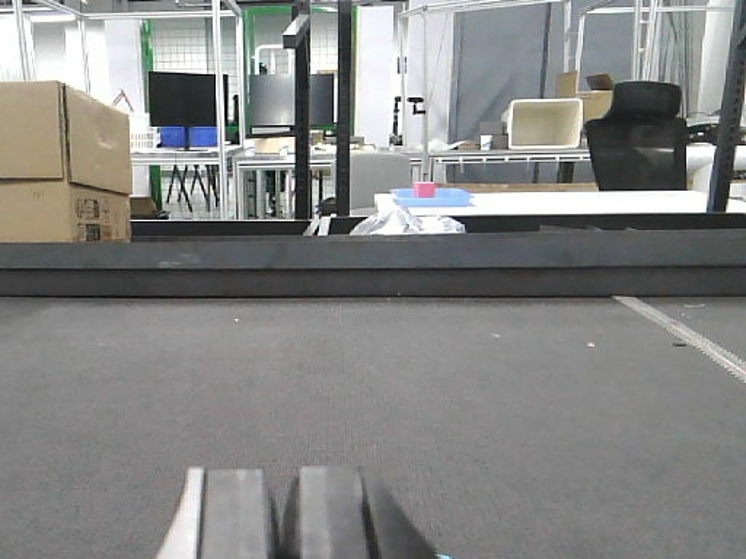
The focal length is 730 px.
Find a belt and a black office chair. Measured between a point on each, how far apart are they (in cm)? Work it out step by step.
Belt: pixel (31, 393), depth ≈ 66.4 cm
Black office chair: pixel (635, 131), depth ≈ 260.9 cm
Difference across the image ≈ 166.4 cm
Depth difference = 260.9 - 66.4 = 194.5 cm
Distance = √(difference across the image² + depth difference²) = √(166.4² + 194.5²) = 256.0 cm
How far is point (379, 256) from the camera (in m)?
0.942
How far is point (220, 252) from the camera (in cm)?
97.3
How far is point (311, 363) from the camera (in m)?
0.721
